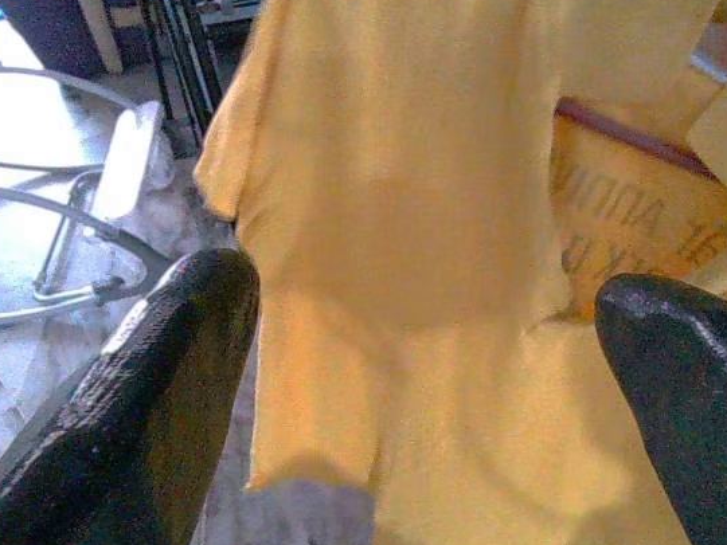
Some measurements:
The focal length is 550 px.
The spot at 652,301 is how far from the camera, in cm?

8cm

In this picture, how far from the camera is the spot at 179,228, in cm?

108cm

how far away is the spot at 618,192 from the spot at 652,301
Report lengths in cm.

16cm

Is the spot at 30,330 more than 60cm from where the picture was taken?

yep

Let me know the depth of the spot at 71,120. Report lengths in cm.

130cm

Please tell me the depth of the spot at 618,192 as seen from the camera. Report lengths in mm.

223mm

